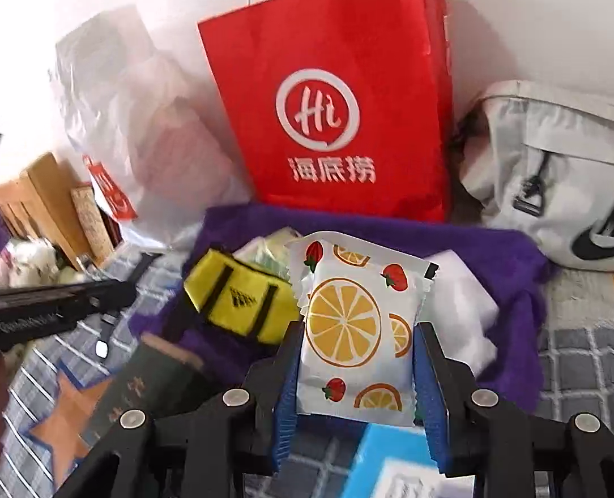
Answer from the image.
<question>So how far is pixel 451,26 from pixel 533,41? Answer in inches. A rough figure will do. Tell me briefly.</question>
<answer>The actual distance between pixel 451,26 and pixel 533,41 is close to 4 inches.</answer>
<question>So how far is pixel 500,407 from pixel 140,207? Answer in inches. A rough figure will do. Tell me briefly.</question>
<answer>The actual distance between pixel 500,407 and pixel 140,207 is close to 17 inches.</answer>
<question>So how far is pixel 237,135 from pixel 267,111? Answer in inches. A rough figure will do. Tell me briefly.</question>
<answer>The actual distance between pixel 237,135 and pixel 267,111 is close to 2 inches.</answer>
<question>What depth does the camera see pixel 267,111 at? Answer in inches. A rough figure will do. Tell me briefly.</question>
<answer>In camera coordinates, pixel 267,111 has a depth of 13 inches.</answer>
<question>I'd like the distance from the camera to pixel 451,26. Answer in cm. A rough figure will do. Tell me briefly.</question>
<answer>Looking through the camera, pixel 451,26 is about 30 centimeters away.</answer>
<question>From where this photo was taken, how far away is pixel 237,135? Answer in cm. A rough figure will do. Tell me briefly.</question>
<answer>Seen from the camera, pixel 237,135 lies at a depth of 38 centimeters.</answer>
